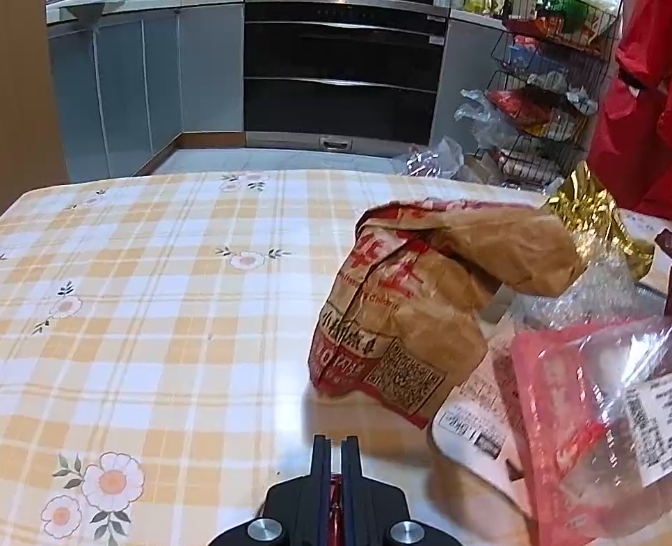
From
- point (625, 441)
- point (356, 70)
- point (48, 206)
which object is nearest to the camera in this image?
point (625, 441)

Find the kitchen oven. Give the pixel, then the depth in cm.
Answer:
(343, 69), 184.2 cm

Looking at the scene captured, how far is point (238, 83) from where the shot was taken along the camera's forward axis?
1878 mm

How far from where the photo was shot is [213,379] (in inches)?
10.45

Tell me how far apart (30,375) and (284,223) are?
0.283m

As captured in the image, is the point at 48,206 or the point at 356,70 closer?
the point at 48,206

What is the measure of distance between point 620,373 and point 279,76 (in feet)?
6.526

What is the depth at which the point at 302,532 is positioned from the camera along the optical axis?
77 mm

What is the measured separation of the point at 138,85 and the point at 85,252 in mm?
1405

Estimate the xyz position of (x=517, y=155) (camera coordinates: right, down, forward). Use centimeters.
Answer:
(67.2, -45.7, 146.2)

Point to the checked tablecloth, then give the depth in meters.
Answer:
(92, 320), 0.302 meters

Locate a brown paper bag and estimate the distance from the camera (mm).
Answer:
(426, 306), 229 mm

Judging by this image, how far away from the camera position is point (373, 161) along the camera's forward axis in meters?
1.983

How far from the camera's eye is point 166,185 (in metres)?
0.515

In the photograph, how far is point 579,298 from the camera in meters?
0.243

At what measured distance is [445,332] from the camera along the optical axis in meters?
0.226

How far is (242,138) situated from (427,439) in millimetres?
2025

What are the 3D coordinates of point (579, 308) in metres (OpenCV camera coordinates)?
(0.152, 0.018, 0.237)

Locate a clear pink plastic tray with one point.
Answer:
(614,424)

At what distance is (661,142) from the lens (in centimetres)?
63.3

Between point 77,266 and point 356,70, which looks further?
point 356,70
